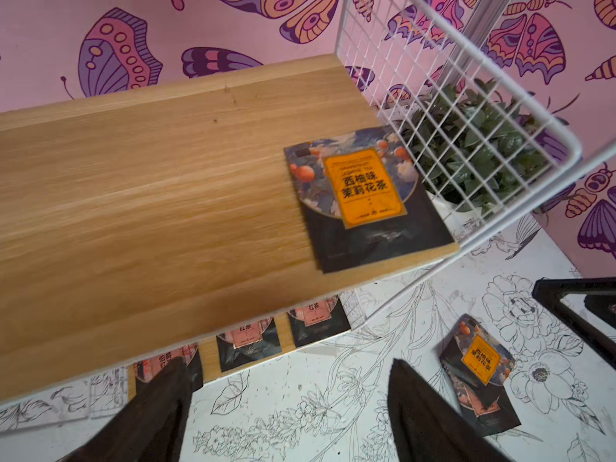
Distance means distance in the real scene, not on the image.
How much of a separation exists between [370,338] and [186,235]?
0.303 m

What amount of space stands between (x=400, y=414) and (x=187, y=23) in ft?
1.601

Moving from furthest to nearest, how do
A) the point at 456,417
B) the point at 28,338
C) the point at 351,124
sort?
the point at 351,124, the point at 28,338, the point at 456,417

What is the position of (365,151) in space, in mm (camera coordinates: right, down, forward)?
(38, -51, 177)

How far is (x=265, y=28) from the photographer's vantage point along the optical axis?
408mm

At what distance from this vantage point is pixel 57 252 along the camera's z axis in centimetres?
13.4

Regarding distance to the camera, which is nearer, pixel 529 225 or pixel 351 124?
pixel 351 124

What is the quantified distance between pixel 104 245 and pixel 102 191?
3.8 cm

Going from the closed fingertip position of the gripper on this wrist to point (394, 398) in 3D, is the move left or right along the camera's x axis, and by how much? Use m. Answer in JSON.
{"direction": "right", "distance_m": 0.037}

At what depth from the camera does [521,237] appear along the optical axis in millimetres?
459

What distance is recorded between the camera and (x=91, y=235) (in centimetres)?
14.1

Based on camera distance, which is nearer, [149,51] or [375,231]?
[375,231]

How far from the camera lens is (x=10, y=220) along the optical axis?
0.141 metres

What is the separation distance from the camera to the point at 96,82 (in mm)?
377

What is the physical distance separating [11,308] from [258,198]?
13.6cm

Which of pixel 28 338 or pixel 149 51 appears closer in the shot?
pixel 28 338

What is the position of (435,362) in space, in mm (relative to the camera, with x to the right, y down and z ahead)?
(168, 165, 362)

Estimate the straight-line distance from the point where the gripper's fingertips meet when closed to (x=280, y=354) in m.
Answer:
0.260

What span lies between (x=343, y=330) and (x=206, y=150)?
0.896 ft

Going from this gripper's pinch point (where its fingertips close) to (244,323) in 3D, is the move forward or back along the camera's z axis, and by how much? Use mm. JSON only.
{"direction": "forward", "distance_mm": 32}

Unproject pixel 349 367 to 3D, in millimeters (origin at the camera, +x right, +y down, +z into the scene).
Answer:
(52, 167, 348)

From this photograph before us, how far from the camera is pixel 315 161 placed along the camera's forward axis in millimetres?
171

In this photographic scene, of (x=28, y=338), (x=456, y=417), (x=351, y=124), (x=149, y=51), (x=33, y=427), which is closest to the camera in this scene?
(x=456, y=417)

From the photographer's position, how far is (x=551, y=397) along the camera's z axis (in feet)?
1.180

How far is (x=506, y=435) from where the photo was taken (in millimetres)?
335

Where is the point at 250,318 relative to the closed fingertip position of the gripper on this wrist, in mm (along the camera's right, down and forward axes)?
(-22, -8, 31)

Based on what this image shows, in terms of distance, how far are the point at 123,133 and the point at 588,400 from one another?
591 millimetres
